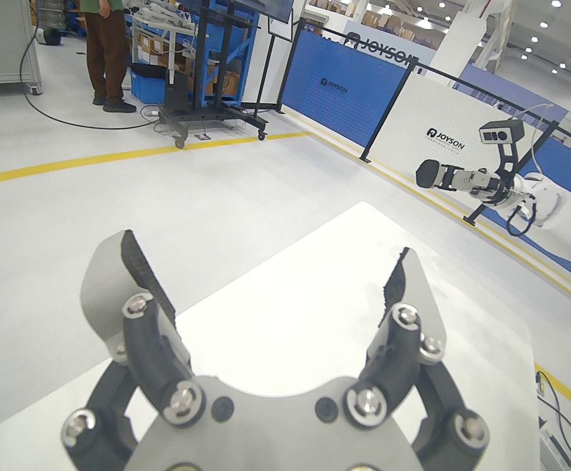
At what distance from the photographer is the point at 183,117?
6.586 ft

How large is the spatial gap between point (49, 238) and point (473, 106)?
135.64 inches

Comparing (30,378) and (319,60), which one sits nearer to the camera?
(30,378)

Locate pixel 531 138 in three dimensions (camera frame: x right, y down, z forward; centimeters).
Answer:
(227.1, -89.8, 214.3)

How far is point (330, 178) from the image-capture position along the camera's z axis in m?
2.415

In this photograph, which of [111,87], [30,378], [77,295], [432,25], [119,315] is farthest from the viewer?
[432,25]

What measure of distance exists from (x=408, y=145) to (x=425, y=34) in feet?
8.833

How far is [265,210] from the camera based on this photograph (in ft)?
5.514

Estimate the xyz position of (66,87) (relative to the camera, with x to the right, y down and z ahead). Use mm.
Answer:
(-2169, -1471, 2204)

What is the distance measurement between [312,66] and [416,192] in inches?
82.53

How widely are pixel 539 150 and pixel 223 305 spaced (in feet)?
10.272

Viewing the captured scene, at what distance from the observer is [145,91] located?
2355 millimetres

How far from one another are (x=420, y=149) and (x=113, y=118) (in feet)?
10.271

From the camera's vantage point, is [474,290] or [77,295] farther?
[77,295]

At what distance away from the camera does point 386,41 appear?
3.620 meters

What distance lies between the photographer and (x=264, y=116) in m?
3.277

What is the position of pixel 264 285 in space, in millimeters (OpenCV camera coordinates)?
(-37, 88, 433)

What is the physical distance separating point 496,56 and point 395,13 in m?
1.850

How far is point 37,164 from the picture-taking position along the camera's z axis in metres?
1.324

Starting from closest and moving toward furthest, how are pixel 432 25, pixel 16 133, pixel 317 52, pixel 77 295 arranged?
1. pixel 77 295
2. pixel 16 133
3. pixel 317 52
4. pixel 432 25

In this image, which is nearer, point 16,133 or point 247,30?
point 16,133

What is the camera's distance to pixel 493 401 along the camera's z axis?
1.398 ft

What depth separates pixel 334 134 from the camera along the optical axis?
347.3 cm
